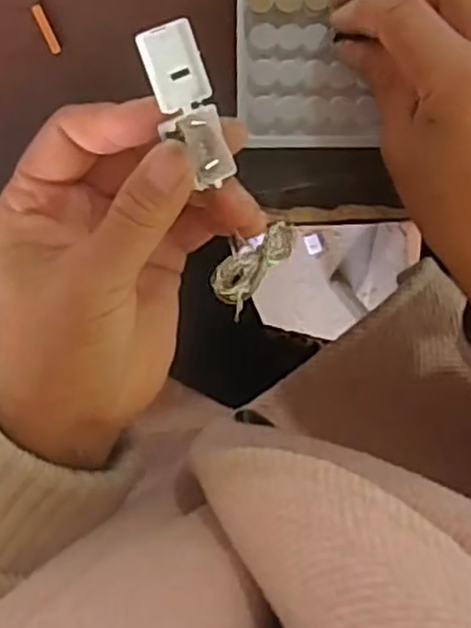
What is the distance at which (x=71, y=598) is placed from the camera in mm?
253

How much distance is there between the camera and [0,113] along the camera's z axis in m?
0.317

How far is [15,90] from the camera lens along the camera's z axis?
0.314m

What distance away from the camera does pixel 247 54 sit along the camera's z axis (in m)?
0.312

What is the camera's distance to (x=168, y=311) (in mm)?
292

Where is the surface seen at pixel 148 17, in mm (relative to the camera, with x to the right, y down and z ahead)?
(-39, -132, 311)

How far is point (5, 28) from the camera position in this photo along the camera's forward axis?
307 mm

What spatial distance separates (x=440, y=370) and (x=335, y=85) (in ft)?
0.574

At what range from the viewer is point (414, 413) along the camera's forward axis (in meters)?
0.410

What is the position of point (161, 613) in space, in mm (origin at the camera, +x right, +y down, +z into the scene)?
(-23, 89, 242)

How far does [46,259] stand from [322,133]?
5.36 inches

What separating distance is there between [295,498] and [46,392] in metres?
0.089

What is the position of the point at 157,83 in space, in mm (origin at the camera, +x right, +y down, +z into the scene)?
(-25, -75, 230)

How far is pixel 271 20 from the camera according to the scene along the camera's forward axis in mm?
308

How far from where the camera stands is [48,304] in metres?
0.248
